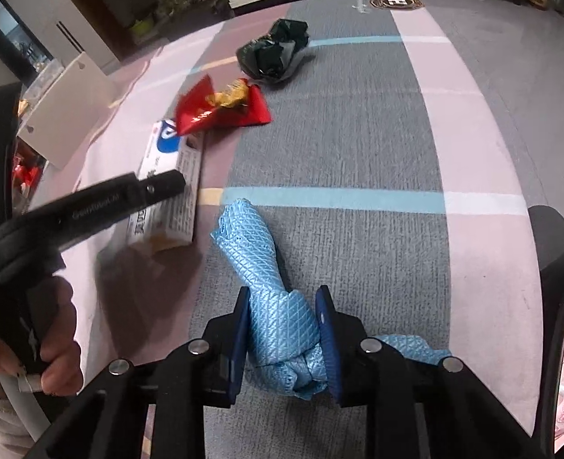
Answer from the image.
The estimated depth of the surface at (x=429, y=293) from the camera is 5.1 inches.
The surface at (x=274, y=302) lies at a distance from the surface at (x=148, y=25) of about 134.6 inches.
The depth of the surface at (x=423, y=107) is 7.0 inches.
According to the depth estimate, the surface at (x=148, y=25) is 84.7 inches from the camera.
